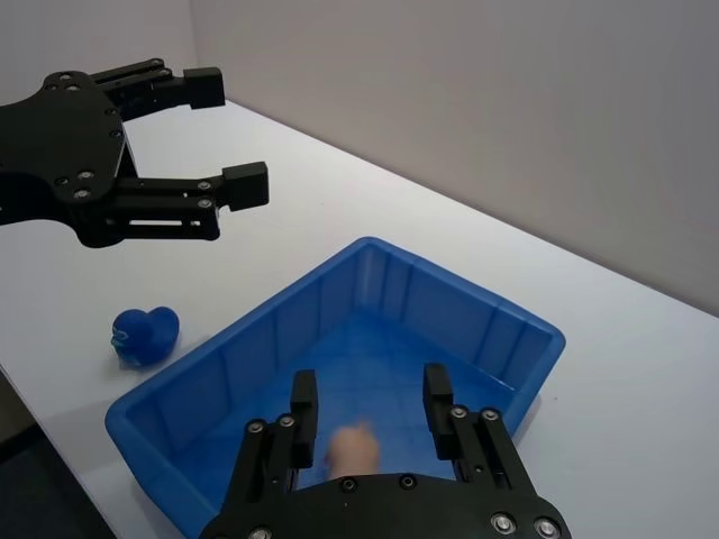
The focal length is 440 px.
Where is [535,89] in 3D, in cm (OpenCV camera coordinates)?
(19.4, -19.8, 47.9)

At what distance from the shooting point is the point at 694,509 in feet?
0.97

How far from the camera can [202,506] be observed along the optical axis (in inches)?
7.92

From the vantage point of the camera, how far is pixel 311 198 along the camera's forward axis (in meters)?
0.57

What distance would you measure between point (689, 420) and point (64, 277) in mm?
563

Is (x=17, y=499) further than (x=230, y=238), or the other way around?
(x=17, y=499)

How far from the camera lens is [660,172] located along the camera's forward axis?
43.9 cm

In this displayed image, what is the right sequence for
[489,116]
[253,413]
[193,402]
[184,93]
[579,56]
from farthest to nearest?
[489,116] > [579,56] > [253,413] > [193,402] > [184,93]

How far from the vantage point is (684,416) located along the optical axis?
35.3 cm

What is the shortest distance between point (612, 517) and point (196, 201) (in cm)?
31.7

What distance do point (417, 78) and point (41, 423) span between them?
1.738ft

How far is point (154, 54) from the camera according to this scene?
773mm

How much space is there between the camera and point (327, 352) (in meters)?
0.37

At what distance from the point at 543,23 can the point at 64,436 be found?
1.825 feet

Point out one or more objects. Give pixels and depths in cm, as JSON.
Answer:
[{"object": "bright blue doll", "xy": [146, 334], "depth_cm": 33.4}, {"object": "box", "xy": [460, 282], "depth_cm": 34.7}]

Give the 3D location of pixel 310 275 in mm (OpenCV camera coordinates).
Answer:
(-35, 4, 336)

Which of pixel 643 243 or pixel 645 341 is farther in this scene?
pixel 643 243

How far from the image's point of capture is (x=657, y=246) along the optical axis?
47.1 centimetres
